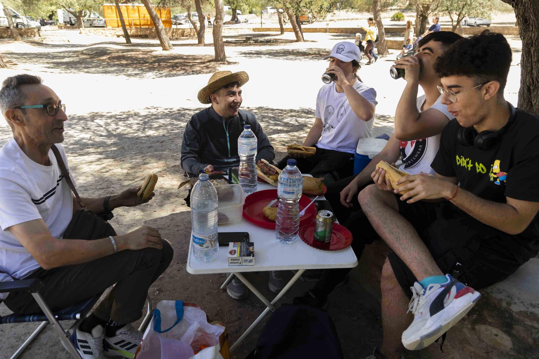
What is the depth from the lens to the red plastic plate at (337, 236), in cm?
211.3
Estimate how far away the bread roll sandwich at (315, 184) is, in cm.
262.1
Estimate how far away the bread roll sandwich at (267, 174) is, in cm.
286.5
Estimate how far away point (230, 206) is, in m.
2.260
